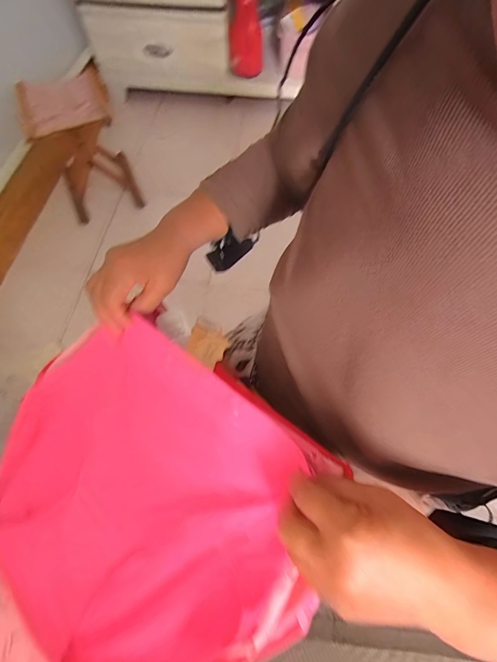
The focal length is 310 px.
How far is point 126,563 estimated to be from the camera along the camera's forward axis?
267 mm

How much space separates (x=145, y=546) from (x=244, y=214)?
36.4 centimetres

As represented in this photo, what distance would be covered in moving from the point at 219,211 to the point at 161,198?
1101 mm

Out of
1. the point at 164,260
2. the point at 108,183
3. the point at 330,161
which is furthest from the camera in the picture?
the point at 108,183

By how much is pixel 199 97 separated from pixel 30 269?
40.37 inches

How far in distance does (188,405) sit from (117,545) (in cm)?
13.1

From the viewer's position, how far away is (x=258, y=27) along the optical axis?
1.282 metres

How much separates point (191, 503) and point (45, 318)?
1.022 m

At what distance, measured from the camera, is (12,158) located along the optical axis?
1.019 m

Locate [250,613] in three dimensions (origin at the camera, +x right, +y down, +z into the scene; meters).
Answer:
(0.002, 0.216, 0.241)

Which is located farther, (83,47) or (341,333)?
(83,47)

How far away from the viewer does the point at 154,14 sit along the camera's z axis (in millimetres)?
1207

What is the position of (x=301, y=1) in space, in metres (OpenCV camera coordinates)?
(0.245, -1.525, 1.453)

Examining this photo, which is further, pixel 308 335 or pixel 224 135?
pixel 224 135

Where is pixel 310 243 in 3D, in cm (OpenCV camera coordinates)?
(5.4, -7.6, 27.2)

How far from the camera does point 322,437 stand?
0.354 meters

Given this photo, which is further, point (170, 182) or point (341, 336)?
point (170, 182)

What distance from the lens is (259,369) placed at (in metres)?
0.452

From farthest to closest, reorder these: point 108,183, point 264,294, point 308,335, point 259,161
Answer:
point 108,183 → point 264,294 → point 259,161 → point 308,335

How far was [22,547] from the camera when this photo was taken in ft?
0.888

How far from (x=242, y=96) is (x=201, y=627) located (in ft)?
5.648

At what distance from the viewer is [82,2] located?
4.225ft

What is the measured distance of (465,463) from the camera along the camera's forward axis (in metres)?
0.234
